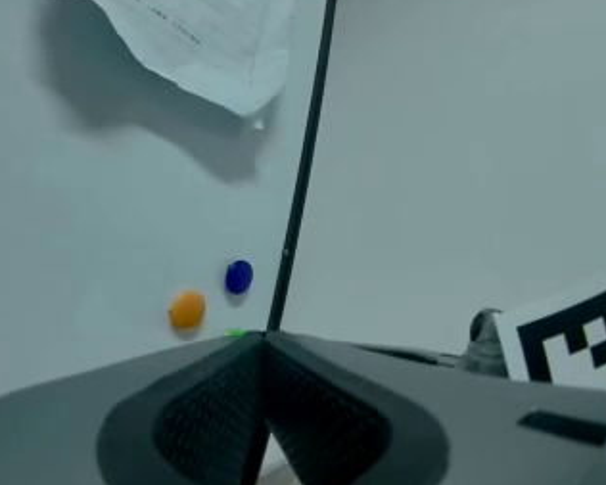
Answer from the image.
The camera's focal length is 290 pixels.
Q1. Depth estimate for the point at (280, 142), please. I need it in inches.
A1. 10.5 inches

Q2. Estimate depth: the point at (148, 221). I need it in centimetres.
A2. 17.1 centimetres

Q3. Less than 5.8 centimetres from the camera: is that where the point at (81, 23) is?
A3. nope

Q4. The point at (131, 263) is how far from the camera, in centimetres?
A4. 16.6 centimetres

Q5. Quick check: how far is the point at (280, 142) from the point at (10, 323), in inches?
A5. 10.0 inches

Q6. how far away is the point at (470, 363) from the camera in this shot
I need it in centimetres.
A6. 16.1 centimetres

